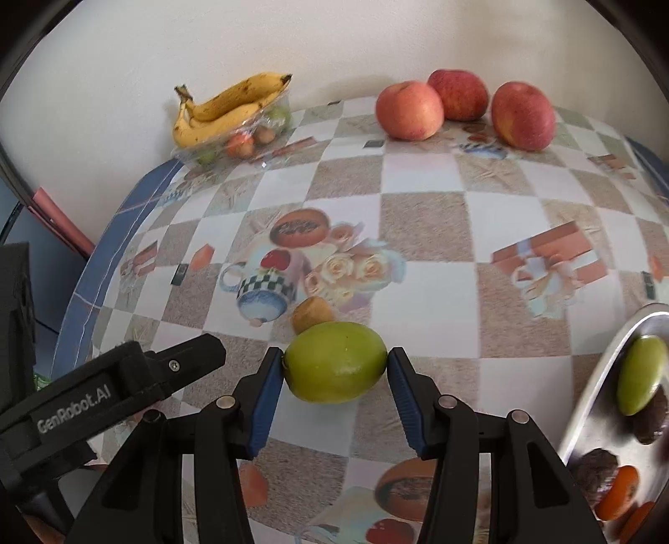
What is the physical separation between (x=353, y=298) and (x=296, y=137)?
255 millimetres

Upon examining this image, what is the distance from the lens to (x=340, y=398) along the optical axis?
10.8 cm

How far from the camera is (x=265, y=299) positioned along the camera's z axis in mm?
178

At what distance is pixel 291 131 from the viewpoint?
31.4 centimetres

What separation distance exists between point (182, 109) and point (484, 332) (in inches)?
18.96

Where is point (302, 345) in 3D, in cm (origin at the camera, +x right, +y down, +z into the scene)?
(-1.3, 2.6, 11.1)

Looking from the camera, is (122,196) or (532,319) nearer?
(532,319)

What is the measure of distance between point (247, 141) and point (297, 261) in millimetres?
217

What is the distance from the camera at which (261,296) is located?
0.180 m

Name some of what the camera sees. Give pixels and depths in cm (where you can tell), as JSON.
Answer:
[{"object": "small brown fruit", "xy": [312, 315], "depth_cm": 14.1}, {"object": "metal plate", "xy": [594, 385]}, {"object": "clear tray", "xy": [234, 138]}, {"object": "round green fruit", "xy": [335, 362], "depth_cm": 10.4}]

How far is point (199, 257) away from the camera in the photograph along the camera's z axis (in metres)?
0.224

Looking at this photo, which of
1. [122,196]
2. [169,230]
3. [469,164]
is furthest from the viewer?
[122,196]

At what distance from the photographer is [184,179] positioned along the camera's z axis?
0.352 m

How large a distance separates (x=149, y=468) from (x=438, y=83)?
0.357 meters

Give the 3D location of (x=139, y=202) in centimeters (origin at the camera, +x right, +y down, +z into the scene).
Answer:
(-39.9, -17.5, 39.7)

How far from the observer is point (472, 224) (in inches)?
6.08

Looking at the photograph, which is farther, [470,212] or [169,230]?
[169,230]

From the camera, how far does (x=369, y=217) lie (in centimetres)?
18.3
